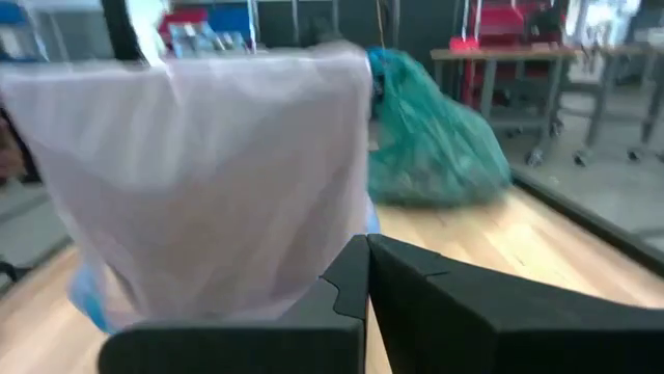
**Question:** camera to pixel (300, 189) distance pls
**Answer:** 19.6 cm or so.

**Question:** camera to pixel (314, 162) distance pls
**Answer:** 19.2 cm or so.

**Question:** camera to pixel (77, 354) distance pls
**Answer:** 29.5 cm or so.

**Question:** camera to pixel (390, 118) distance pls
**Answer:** 55.7 cm or so.

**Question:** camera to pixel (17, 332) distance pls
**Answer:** 32.3 cm or so.

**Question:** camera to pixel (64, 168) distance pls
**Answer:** 17.5 cm or so.

